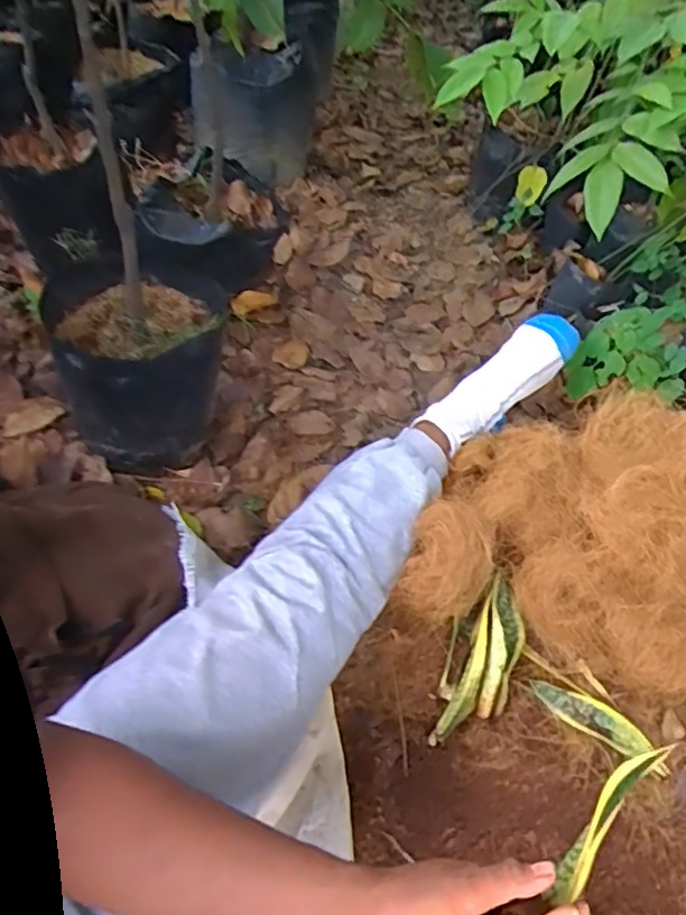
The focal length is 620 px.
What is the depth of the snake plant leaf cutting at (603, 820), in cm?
44.2
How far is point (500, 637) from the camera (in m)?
0.694
